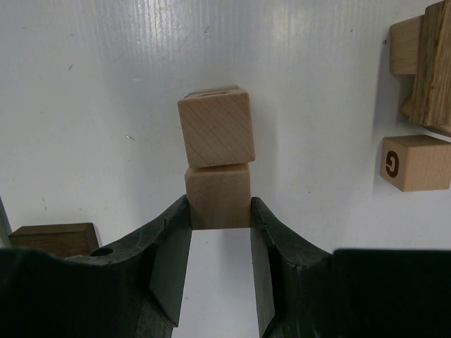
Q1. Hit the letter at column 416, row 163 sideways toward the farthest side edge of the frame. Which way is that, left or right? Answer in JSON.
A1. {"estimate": "left"}

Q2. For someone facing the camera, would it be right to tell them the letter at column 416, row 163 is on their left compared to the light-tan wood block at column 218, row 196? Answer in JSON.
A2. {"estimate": "yes"}

